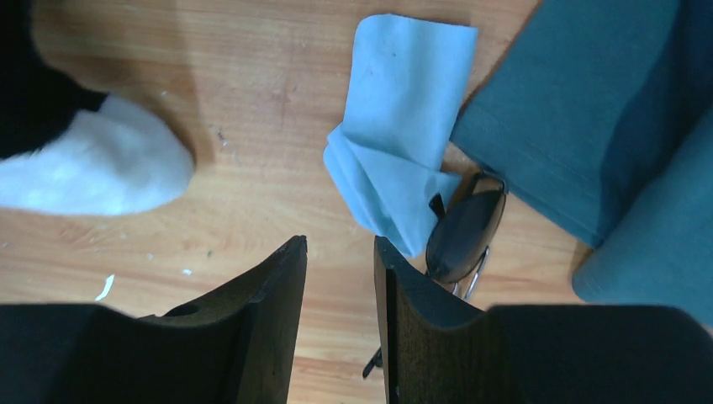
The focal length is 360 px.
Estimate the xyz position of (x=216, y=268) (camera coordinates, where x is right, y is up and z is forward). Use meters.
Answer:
(-0.091, -0.045, 0.240)

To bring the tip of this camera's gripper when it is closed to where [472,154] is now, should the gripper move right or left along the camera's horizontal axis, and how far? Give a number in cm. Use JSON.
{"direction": "right", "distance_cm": 6.5}

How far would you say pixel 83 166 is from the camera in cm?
14.5

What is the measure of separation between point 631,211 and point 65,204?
0.25 m

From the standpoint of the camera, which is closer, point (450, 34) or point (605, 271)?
point (450, 34)

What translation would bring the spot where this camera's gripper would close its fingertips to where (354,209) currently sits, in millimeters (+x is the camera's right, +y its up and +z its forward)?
(7, 14, 55)

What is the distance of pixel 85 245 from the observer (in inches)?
9.60

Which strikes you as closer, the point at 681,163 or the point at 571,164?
the point at 681,163

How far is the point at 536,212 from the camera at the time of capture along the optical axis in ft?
0.64

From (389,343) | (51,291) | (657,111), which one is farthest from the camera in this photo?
(51,291)

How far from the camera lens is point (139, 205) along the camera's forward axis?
17.3 cm

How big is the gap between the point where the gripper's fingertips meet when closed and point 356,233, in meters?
0.07

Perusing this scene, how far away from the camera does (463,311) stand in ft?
0.24

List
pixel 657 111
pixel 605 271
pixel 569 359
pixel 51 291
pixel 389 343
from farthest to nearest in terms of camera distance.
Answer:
1. pixel 51 291
2. pixel 605 271
3. pixel 657 111
4. pixel 389 343
5. pixel 569 359

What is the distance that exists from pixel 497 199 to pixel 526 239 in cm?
4.4

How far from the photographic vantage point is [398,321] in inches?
3.00

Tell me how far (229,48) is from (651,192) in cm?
19.8

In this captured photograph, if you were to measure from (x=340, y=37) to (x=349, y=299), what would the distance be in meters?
0.16

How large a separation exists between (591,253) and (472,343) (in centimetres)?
20.6

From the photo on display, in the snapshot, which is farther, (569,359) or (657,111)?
(657,111)

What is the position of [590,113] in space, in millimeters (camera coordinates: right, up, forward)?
(110, 40, 167)

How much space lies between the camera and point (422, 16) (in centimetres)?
15.9

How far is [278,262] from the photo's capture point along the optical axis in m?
0.11

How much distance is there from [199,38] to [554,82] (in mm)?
168

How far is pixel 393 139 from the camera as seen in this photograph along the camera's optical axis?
17.7cm

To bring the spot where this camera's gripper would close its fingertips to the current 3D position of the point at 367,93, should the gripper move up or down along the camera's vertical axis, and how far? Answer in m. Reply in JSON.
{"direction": "up", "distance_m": 0.070}

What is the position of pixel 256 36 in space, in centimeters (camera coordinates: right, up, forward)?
(-4.6, 7.8, 17.1)
